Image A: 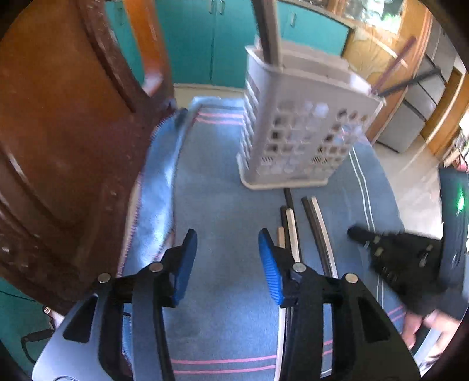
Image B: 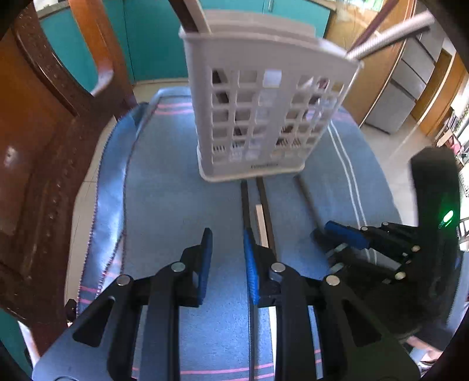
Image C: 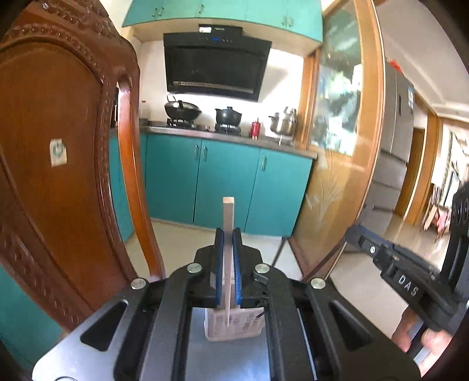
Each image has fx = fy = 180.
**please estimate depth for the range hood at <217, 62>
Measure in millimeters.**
1258 mm

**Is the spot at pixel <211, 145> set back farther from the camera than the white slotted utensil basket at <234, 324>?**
yes

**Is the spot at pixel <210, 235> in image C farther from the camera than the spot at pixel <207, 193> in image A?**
yes

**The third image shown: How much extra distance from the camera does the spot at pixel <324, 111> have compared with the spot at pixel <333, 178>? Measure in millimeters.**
167 mm

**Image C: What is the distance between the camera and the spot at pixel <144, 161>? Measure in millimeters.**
1246 mm

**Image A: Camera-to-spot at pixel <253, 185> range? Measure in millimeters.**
225 mm

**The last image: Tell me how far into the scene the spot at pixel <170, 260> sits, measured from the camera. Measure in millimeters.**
1085 mm

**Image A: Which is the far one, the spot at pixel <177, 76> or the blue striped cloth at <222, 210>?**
the spot at pixel <177, 76>

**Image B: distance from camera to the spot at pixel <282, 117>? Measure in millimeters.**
136 mm

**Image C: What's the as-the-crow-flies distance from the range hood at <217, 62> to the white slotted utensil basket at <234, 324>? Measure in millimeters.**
1664 mm

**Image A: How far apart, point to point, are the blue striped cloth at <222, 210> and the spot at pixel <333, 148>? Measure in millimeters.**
151 mm

